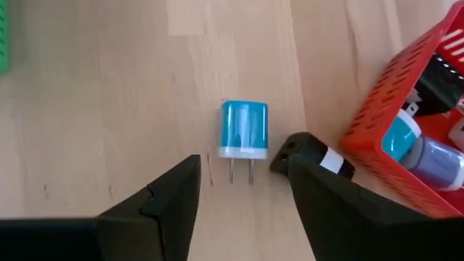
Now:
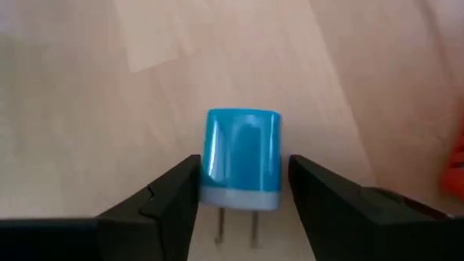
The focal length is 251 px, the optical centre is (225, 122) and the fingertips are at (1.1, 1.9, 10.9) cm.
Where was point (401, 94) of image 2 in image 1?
[331, 87]
